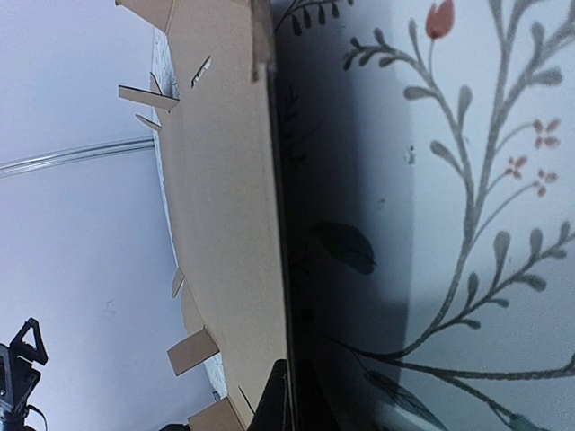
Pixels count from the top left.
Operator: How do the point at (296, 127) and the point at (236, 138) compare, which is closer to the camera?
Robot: the point at (296, 127)
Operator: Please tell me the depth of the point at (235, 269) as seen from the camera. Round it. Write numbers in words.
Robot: sixteen centimetres
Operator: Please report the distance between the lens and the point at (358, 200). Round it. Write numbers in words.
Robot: six centimetres
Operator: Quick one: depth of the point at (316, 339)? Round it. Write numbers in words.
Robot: nine centimetres
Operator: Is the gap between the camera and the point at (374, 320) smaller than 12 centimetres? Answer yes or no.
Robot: yes
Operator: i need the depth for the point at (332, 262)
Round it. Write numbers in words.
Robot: eight centimetres
